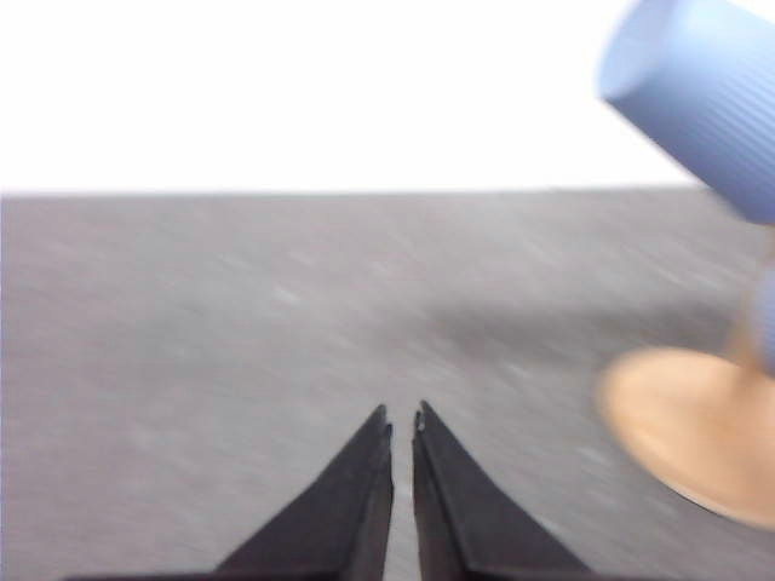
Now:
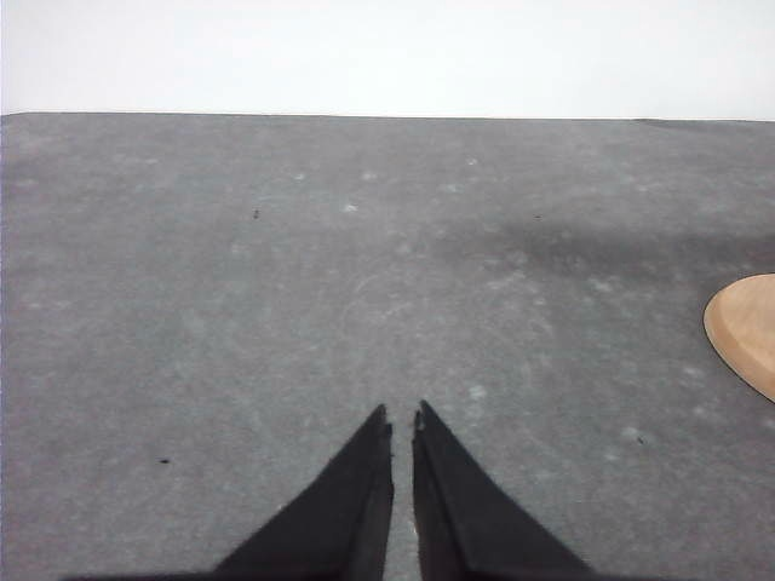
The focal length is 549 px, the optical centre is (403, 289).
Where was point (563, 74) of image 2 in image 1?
[480, 152]
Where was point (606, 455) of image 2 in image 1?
hidden
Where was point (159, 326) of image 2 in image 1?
[107, 443]
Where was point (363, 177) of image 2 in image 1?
[300, 261]
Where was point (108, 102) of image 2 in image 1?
[37, 185]
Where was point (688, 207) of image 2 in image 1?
[590, 282]
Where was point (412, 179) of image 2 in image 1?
[345, 262]
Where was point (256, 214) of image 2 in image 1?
[196, 309]
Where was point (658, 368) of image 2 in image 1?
[565, 452]
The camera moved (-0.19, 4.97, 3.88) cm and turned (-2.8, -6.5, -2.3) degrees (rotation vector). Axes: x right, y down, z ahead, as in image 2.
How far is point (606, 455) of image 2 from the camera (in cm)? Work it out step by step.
In image 1: hidden, so can't triangulate
Estimated depth ~ 25.9 cm
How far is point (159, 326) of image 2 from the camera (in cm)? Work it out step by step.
In image 1: (107, 443)
Lens distortion: small
With the camera's turn undone = (107, 443) rotated by (2.8, 6.5, 2.3) degrees = (181, 397)
Disparity in y = 397 - 326 = 71 px
Pixels from centre = 397 - 289 = 108 px
Depth = (focal length * move down - pixels from centre * move ahead) / disparity = (549 * 4.97 - 108 * 3.88) / 71 = (2728.53 - 419.04) / 71 = 2309.49 / 71 = 32.5 cm
